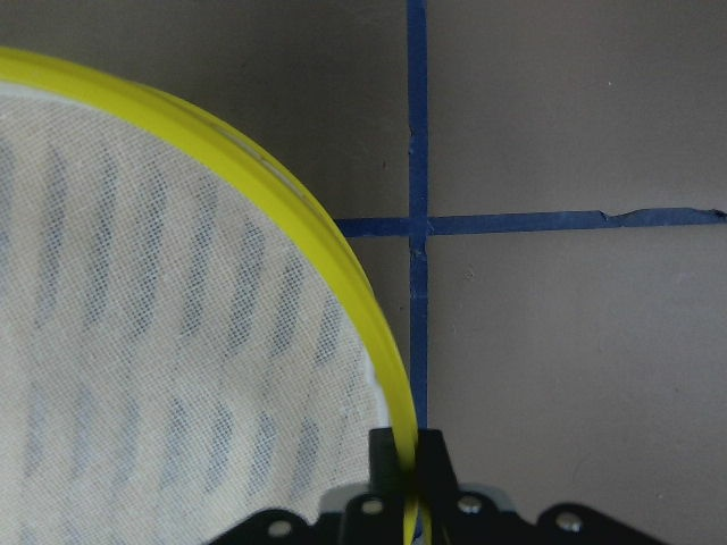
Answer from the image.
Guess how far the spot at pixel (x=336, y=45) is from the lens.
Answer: Somewhere near 264 mm.
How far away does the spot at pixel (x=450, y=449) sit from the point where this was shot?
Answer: Estimated at 310 mm.
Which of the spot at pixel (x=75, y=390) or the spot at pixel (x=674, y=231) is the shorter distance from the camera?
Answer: The spot at pixel (x=75, y=390) is in front.
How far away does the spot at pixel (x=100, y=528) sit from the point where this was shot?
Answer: Around 187 mm.
